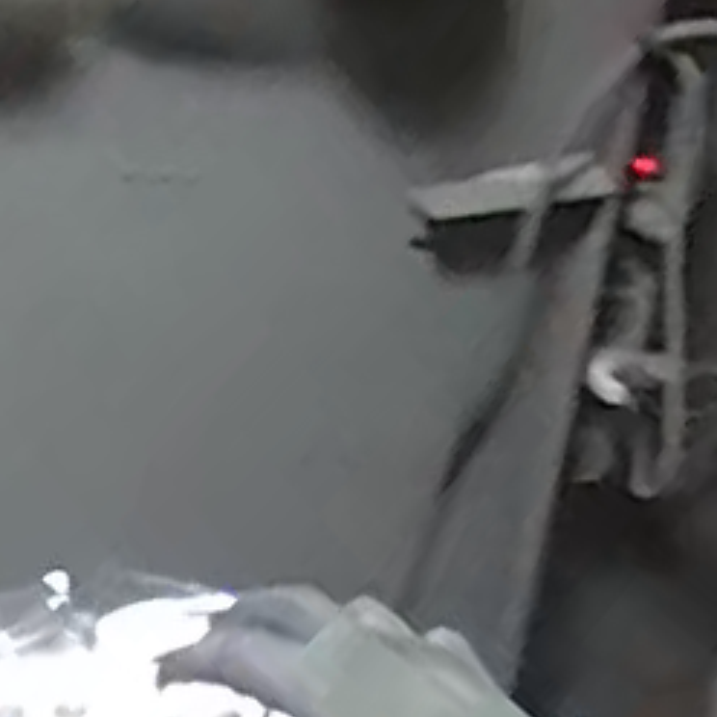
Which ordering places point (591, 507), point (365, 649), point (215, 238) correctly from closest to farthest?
point (365, 649)
point (215, 238)
point (591, 507)

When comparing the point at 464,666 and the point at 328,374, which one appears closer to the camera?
the point at 464,666

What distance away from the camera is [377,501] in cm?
96.0

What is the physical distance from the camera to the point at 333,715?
0.526 m

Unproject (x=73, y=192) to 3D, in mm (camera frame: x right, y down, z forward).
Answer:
(-145, -85, 826)

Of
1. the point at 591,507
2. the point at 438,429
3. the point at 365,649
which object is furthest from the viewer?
the point at 591,507

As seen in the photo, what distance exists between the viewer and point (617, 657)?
1.271 metres

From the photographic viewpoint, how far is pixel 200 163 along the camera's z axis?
0.822m

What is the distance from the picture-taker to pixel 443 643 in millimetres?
614

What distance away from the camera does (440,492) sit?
0.975 m

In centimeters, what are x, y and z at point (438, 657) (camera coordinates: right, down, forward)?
(2.8, 10.5, 58.3)

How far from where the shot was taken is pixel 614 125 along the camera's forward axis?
2.844ft

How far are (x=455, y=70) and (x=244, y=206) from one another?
129 mm

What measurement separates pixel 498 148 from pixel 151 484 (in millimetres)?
273

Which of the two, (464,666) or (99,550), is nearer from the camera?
(464,666)

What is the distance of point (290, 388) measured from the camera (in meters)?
0.916

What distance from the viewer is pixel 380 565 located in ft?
3.206

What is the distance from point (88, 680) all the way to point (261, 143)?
0.281 meters

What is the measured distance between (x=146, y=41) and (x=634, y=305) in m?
0.323

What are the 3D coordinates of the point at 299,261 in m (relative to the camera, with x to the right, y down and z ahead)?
(-0.032, -0.052, 0.872)

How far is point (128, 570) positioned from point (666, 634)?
465 millimetres

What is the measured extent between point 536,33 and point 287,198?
0.150 m

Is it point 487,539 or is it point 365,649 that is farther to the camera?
point 487,539
